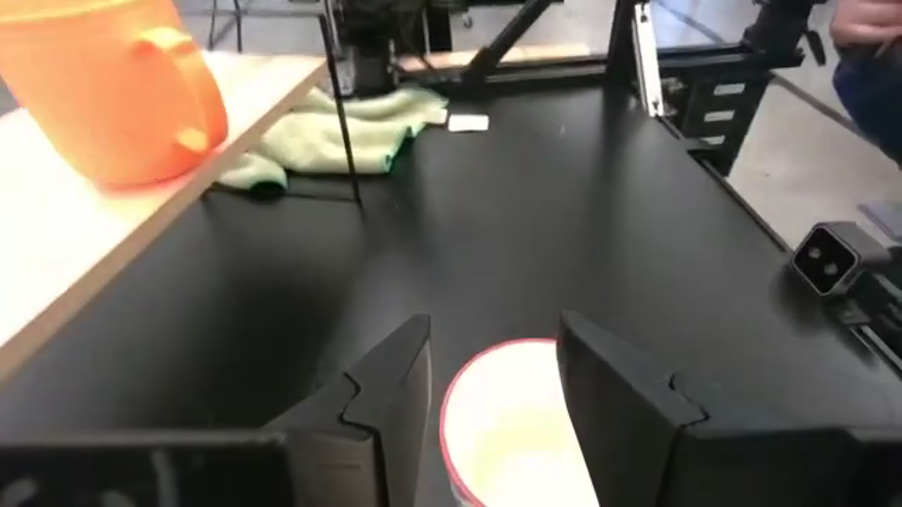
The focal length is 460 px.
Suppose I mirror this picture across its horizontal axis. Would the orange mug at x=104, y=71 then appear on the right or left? left
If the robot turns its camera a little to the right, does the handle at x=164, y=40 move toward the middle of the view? no
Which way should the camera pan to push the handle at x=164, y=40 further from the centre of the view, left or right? right
